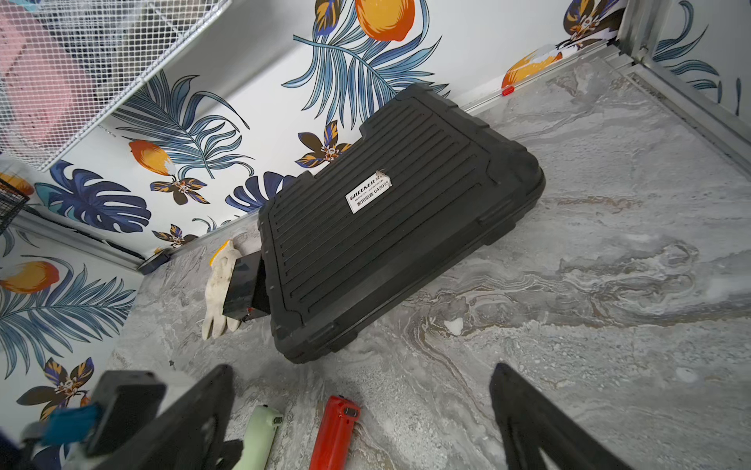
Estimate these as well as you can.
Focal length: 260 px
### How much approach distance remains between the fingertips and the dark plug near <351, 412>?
Approx. 11.4 centimetres.

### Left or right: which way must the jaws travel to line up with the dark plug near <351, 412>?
Left.

